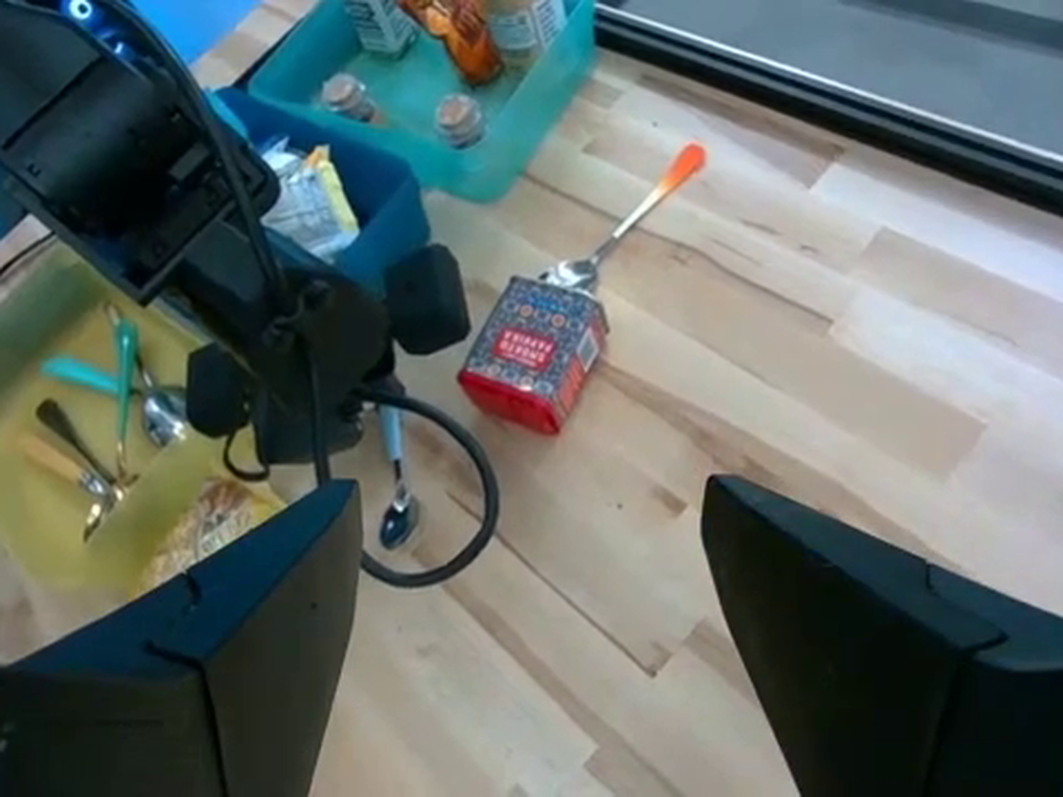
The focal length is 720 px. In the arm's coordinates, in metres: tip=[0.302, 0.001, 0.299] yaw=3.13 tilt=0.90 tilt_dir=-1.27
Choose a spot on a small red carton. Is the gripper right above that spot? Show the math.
Small red carton: pixel (534, 355)
Where the gripper would land: (721, 694)
Gap right in the image ≈ -0.076 m
Gap up in the image ≈ 0.189 m
Image right, in the arm's axes = (cos(yaw), sin(yaw)) = (cos(3.13), sin(3.13)) = (-1.000, 0.012)
Image up, in the arm's axes = (-sin(yaw), cos(yaw)) = (-0.012, -1.000)
Move = gap right × image right + gap up × image up = -0.076 × (-1.000, 0.012) + 0.189 × (-0.012, -1.000) = (0.074, -0.190) m
Target = tip + move = (0.302, 0.001) + (0.074, -0.190) = (0.376, -0.189) m
Length of the move = √(0.074² + (-0.190)²) = 0.204 m
Lined up (within 0.02 m)? 0.204 ≥ 0.02, so no
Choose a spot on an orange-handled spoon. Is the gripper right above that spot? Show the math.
Orange-handled spoon: pixel (574, 273)
Where the gripper would land: (721, 694)
Gap right in the image ≈ -0.055 m
Gap up in the image ≈ 0.269 m
Image right, in the arm's axes = (cos(yaw), sin(yaw)) = (cos(3.13), sin(3.13)) = (-1.000, 0.012)
Image up, in the arm's axes = (-sin(yaw), cos(yaw)) = (-0.012, -1.000)
Move = gap right × image right + gap up × image up = -0.055 × (-1.000, 0.012) + 0.269 × (-0.012, -1.000) = (0.052, -0.270) m
Target = tip + move = (0.302, 0.001) + (0.052, -0.270) = (0.354, -0.269) m
Length of the move = √(0.052² + (-0.270)²) = 0.275 m
Lined up (within 0.02 m)? 0.275 ≥ 0.02, so no
